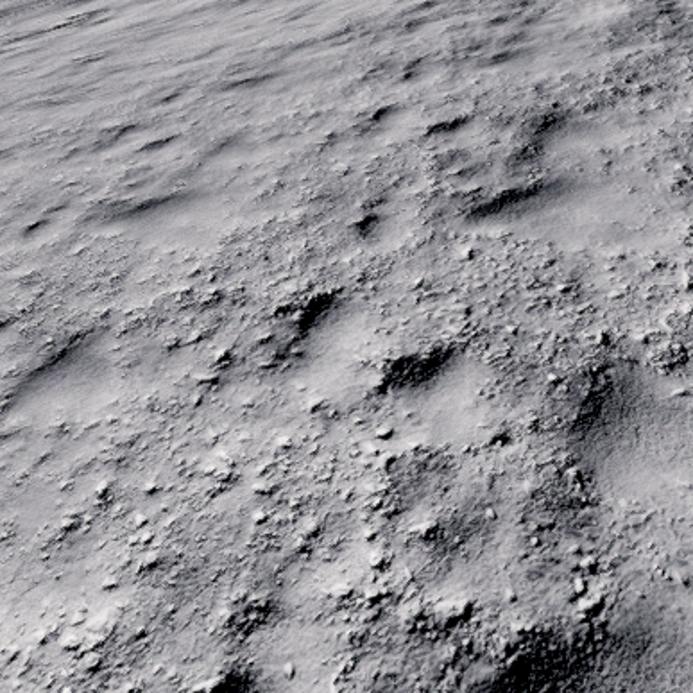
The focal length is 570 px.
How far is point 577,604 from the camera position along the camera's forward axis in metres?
3.11

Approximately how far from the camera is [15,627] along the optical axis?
3.16 m

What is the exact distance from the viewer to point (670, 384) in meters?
4.03

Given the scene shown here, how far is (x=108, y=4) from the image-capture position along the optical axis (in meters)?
17.0

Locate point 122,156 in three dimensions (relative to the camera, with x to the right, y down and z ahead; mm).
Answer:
(-3286, -2788, 7756)

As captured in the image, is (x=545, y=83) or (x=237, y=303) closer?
(x=237, y=303)

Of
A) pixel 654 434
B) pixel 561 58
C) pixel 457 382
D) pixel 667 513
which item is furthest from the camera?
pixel 561 58

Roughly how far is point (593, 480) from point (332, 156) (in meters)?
4.83

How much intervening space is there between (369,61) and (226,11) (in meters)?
6.93

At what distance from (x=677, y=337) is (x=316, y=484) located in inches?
106

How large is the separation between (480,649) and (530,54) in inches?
325

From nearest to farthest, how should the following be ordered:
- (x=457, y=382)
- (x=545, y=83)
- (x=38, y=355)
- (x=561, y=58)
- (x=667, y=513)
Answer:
(x=667, y=513), (x=457, y=382), (x=38, y=355), (x=545, y=83), (x=561, y=58)

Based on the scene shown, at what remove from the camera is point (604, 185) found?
5.76 meters

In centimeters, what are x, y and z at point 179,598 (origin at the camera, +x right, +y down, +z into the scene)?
(-92, 134, 320)

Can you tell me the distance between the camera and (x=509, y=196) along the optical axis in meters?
5.82

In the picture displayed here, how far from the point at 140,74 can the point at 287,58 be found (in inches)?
127

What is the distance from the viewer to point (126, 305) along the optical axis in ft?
17.0

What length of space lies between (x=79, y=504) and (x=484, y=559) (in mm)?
2471

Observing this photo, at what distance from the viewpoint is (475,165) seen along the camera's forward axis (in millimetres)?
6344

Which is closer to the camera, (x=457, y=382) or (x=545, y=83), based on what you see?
(x=457, y=382)

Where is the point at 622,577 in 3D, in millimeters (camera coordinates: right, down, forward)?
(1311, 1091, 3191)

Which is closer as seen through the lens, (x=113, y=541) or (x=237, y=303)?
(x=113, y=541)

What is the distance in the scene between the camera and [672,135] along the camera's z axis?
6304mm
